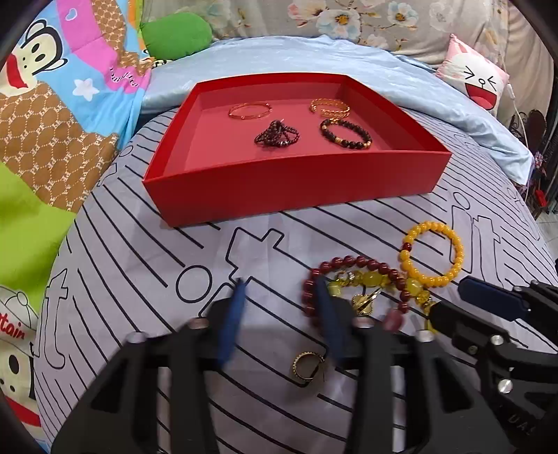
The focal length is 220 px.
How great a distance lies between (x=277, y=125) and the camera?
0.20 metres

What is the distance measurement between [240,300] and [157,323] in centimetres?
6.4

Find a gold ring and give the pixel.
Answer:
[306,364]

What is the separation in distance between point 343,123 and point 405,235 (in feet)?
0.56

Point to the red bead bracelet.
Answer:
[349, 265]

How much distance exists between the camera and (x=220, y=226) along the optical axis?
155 millimetres

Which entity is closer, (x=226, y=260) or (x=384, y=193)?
(x=226, y=260)

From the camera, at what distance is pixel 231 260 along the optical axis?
0.14m

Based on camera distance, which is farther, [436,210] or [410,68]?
[410,68]

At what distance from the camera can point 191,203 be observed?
0.14 meters

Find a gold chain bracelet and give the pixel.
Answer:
[330,107]

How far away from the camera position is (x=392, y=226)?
0.15m

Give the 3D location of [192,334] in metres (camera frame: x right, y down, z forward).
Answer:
(-0.033, 0.040, 0.069)

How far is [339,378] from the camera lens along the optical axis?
9.3 centimetres

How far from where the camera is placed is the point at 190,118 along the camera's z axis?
222 millimetres

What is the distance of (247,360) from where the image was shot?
0.10 meters

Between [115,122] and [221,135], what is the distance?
0.22 metres

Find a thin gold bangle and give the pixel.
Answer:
[249, 111]

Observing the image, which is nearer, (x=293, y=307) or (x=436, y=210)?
(x=293, y=307)

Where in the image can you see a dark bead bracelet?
(345,133)

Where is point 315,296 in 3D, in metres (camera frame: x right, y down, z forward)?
(0.020, 0.038, 0.112)

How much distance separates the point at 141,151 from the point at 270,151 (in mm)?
175
